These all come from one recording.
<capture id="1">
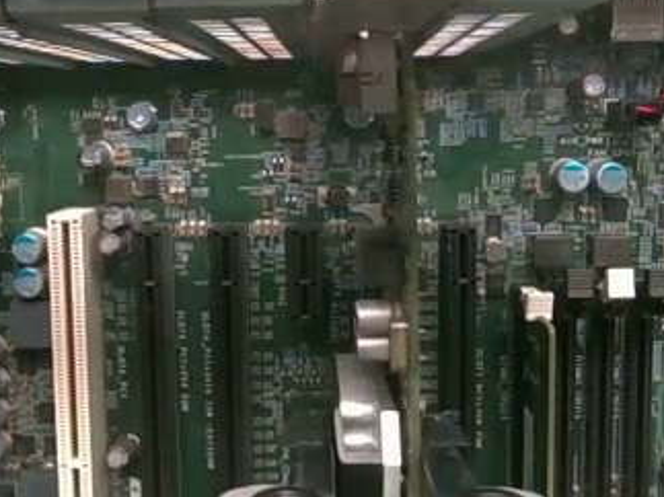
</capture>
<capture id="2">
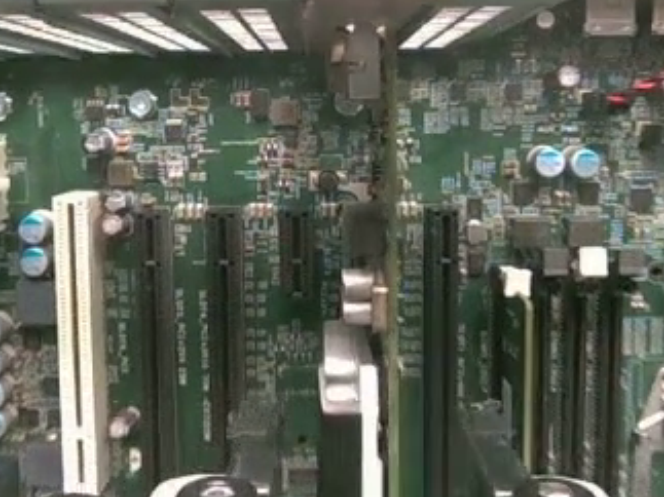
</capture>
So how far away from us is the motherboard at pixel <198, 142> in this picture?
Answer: About 0.229 m from the camera.
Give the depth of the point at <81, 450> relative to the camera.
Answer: Close to 0.230 m.
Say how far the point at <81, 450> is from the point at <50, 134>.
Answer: They're about 0.090 m apart.
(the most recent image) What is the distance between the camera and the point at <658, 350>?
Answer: 0.239 m, roughly.
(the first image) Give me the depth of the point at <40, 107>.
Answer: 0.216 m.
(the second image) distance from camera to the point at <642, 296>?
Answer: 0.236 m, roughly.
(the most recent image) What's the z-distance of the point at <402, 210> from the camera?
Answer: 0.231 m.
